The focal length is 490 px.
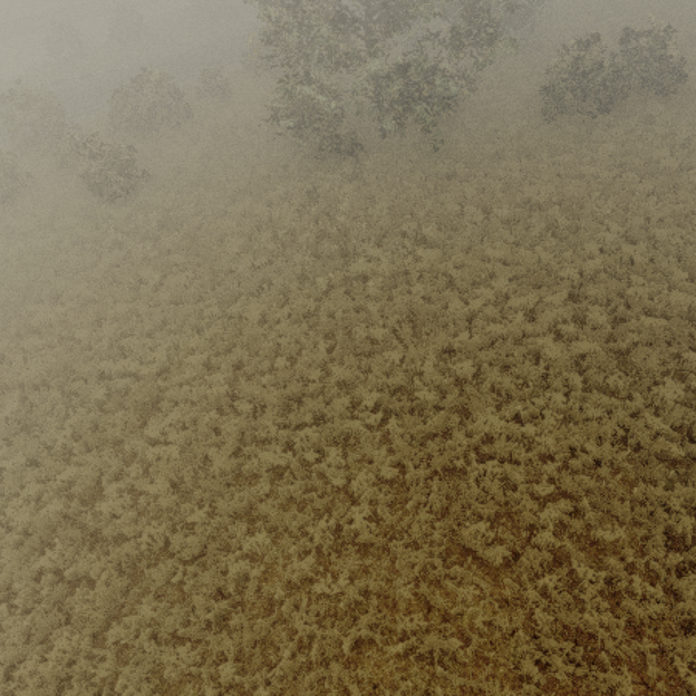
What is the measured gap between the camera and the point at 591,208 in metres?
17.3

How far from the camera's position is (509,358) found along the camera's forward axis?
44.6ft

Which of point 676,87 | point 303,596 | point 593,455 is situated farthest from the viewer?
point 676,87

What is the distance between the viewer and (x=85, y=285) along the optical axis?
1900 cm

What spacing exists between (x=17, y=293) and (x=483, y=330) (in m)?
17.5

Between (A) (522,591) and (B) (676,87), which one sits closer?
(A) (522,591)

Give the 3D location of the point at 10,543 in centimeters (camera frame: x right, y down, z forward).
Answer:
(-778, 450, 1222)

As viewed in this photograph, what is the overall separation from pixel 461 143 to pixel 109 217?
16.5 metres

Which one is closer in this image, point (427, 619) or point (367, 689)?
point (367, 689)

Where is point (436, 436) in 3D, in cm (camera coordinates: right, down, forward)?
(230, 224, 1258)

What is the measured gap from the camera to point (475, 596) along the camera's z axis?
995cm

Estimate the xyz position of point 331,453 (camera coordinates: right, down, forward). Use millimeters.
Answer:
(-348, 2524, 12073)

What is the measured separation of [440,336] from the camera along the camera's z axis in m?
14.2

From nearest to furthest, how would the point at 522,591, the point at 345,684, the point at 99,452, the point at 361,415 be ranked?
the point at 345,684 < the point at 522,591 < the point at 361,415 < the point at 99,452

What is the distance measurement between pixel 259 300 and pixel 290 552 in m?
8.62

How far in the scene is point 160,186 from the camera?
24141 mm

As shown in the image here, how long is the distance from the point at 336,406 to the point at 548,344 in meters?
6.12

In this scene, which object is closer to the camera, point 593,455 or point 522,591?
point 522,591

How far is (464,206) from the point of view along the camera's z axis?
1947 cm

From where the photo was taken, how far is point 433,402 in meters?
13.2

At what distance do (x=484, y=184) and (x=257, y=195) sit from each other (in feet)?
32.5

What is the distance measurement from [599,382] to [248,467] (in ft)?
30.8
